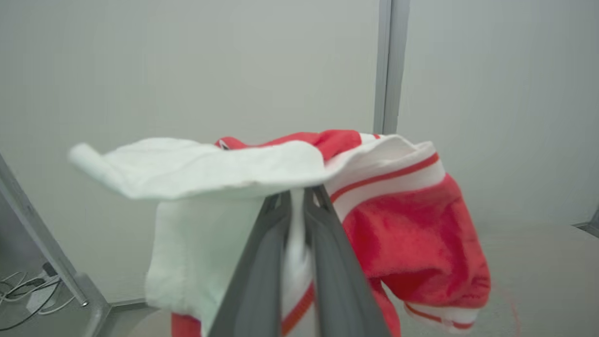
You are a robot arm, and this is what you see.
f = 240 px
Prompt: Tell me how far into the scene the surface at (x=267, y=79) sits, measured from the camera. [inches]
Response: 18.0 inches

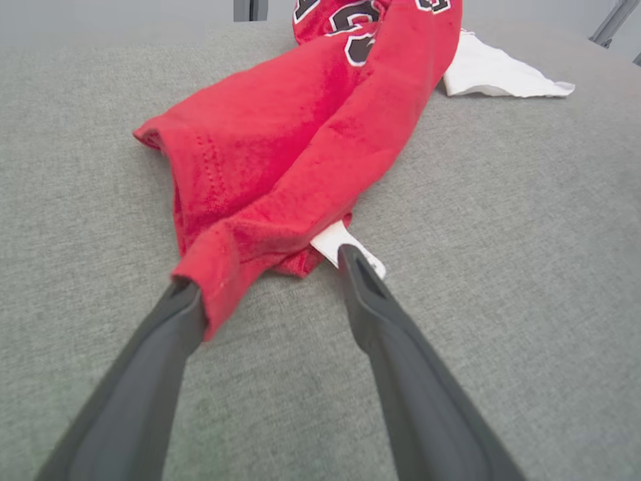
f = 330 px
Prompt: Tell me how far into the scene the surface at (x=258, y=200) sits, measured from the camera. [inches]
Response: 5.0 inches

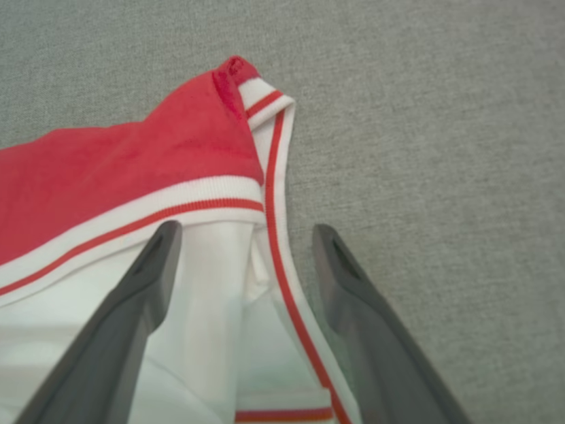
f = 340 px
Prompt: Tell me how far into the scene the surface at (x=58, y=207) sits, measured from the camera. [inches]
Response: 5.1 inches

